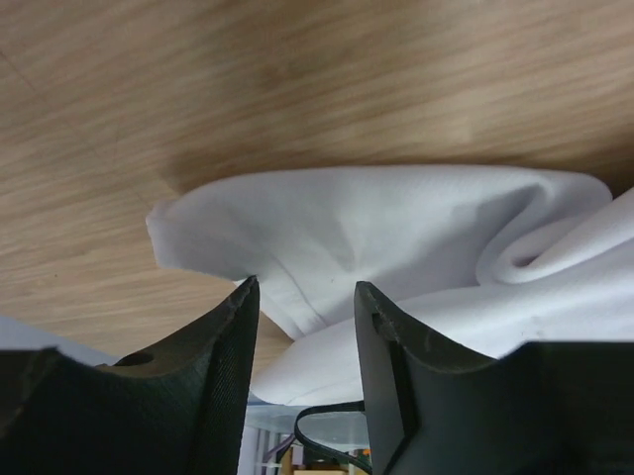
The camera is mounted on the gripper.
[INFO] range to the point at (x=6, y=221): 15.0 centimetres
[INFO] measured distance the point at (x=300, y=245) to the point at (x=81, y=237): 9.1 centimetres
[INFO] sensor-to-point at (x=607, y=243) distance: 10.1 centimetres
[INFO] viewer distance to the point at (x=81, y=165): 12.1 centimetres
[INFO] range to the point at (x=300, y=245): 14.2 centimetres
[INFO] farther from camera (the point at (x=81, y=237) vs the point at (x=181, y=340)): the point at (x=81, y=237)
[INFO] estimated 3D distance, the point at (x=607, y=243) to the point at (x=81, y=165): 15.3 centimetres
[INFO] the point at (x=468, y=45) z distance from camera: 8.3 centimetres
